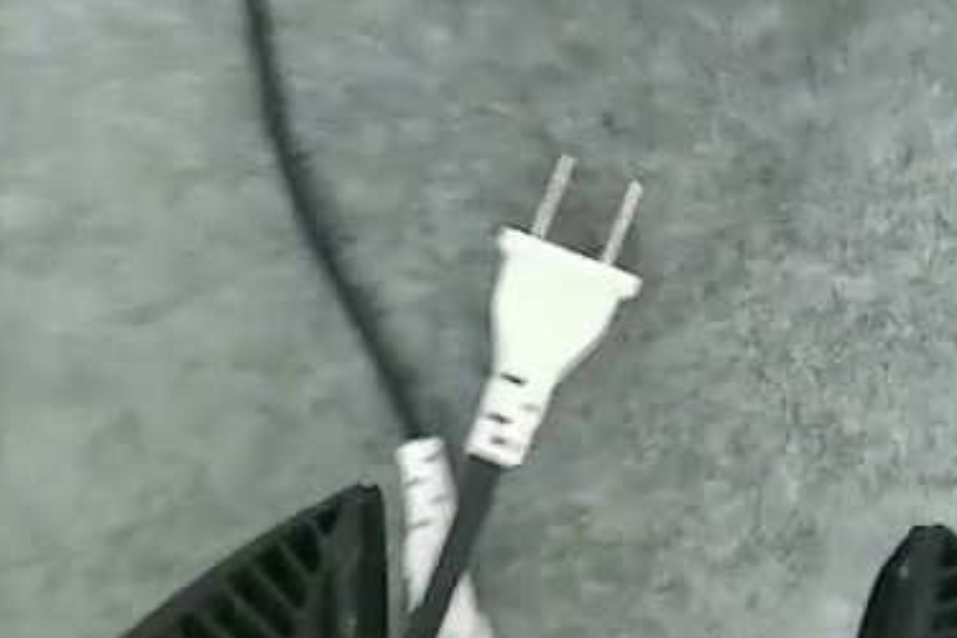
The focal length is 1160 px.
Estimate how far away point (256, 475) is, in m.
0.207
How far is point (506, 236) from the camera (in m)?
0.203
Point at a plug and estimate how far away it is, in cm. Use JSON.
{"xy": [557, 297], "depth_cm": 20.4}
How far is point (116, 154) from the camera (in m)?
0.194
